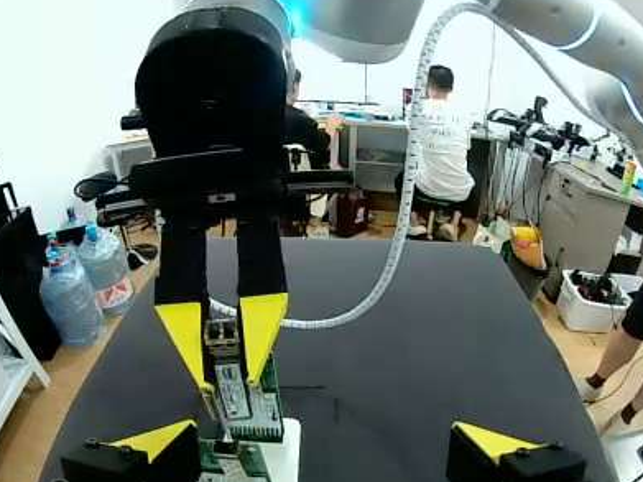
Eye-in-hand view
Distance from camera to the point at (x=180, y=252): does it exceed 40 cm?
no
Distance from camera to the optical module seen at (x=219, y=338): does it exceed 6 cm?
yes
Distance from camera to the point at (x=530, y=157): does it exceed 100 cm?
yes
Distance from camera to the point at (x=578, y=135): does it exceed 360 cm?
no
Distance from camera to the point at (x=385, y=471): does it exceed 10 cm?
yes
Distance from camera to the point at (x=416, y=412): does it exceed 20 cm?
yes
